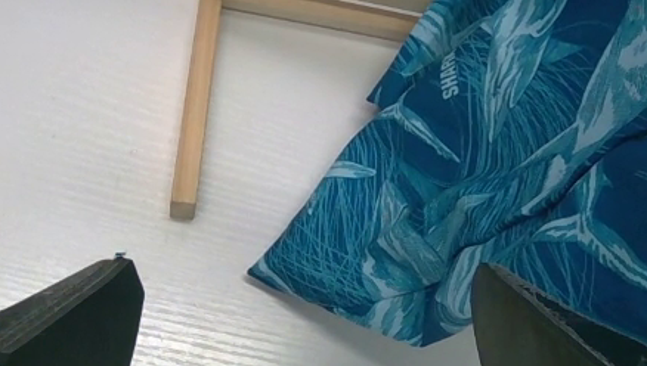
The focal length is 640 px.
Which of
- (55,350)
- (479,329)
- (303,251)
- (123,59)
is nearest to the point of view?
(55,350)

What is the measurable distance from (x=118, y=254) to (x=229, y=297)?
0.058m

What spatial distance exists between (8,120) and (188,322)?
0.136 meters

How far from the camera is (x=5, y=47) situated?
0.335 meters

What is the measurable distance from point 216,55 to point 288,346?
16.7 centimetres

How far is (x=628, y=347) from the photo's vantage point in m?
0.091

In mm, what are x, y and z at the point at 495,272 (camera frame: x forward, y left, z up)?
(130, -35, -18)

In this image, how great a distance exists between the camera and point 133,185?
1.068ft

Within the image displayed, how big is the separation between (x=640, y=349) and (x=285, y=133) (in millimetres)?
281

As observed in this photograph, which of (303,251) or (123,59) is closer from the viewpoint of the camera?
(303,251)

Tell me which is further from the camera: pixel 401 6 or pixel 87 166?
pixel 401 6

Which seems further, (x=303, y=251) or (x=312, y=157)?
(x=312, y=157)

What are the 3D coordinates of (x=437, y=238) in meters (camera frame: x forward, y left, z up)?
(0.261, -0.047, -0.023)

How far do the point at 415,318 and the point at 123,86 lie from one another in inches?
7.73

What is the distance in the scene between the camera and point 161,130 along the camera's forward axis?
34.0 centimetres

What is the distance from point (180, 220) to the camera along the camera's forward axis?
0.325 metres

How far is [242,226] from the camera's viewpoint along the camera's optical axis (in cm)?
33.2

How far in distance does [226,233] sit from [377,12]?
16.1cm

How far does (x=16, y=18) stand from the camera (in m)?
0.343

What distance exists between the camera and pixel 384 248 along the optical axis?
0.924ft

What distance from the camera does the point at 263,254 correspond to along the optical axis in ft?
1.081

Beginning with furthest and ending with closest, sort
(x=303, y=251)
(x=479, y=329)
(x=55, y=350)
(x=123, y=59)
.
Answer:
(x=123, y=59)
(x=303, y=251)
(x=479, y=329)
(x=55, y=350)

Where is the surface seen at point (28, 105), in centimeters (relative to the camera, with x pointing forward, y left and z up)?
(32.6, 15.0, 3.9)
